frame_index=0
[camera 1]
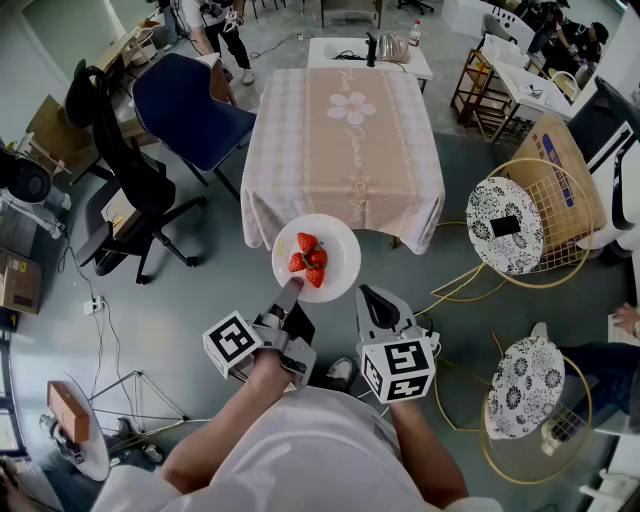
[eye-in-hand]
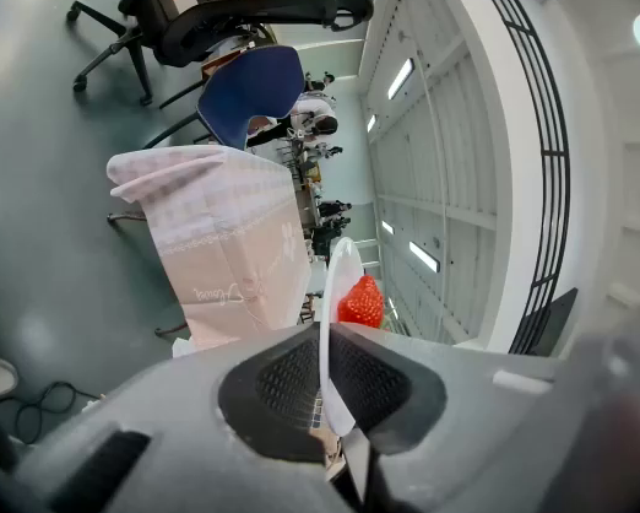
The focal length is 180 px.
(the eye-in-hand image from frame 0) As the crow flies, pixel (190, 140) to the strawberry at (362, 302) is 1631 millimetres.
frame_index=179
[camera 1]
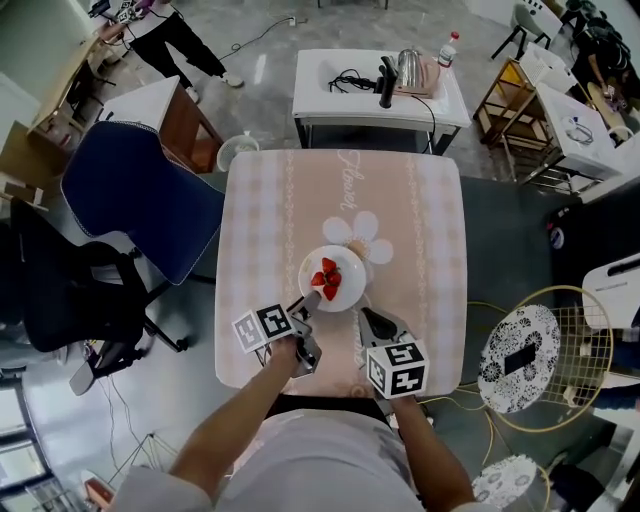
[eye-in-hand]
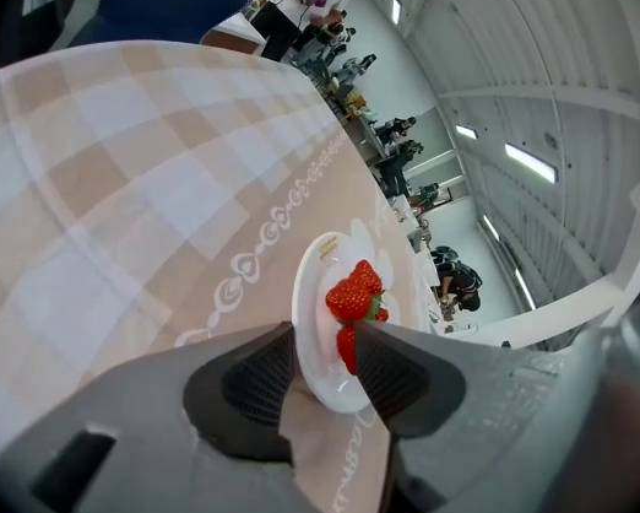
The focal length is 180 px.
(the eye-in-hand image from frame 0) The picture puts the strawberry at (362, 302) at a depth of 131 millimetres.
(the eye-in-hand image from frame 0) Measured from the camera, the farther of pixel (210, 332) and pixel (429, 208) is pixel (429, 208).
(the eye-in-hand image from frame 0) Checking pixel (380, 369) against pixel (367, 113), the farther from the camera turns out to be pixel (367, 113).
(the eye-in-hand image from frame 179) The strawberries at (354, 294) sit 135 millimetres from the camera.
